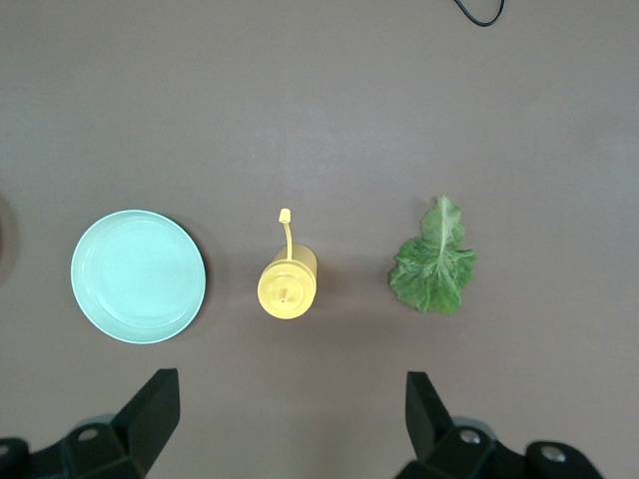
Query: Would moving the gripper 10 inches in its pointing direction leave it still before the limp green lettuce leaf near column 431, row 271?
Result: yes
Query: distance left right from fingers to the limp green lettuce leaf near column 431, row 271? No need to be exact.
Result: 17 centimeters to the right
